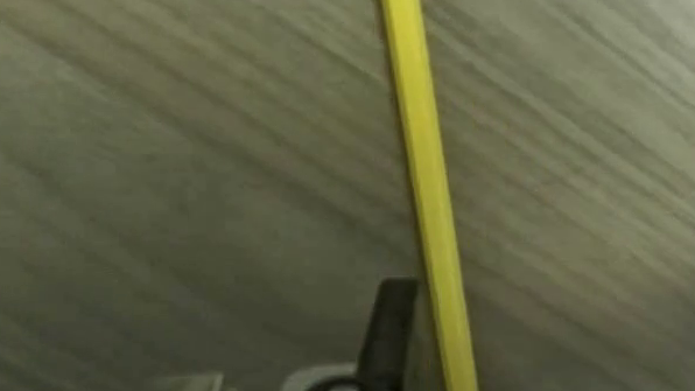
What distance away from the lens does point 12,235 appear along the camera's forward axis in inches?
7.43

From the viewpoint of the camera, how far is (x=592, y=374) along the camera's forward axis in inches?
7.74

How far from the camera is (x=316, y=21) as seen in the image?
171mm

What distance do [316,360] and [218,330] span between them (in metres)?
0.022

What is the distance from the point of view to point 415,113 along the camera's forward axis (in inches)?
6.75

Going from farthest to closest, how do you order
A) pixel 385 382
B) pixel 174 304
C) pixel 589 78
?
pixel 174 304, pixel 589 78, pixel 385 382

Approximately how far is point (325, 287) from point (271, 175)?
2.8 cm

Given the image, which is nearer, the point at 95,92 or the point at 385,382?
the point at 385,382

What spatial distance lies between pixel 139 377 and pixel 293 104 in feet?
0.236

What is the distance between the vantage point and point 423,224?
180 mm

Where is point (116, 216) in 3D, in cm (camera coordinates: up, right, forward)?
(-0.4, -4.6, 18.6)

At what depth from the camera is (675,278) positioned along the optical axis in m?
0.187

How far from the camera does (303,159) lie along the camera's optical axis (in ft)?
0.592

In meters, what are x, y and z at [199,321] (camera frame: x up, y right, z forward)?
(-0.028, -0.031, 0.194)

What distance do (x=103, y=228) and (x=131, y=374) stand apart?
0.035 meters

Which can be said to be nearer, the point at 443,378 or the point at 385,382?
the point at 385,382

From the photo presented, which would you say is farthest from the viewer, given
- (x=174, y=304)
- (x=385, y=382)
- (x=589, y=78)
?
(x=174, y=304)

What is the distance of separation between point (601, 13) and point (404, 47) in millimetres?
40

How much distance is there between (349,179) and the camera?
0.596ft

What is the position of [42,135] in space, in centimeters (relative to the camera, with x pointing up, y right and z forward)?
(1.1, -5.8, 18.1)

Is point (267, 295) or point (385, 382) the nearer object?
point (385, 382)

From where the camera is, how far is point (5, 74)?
17.7cm
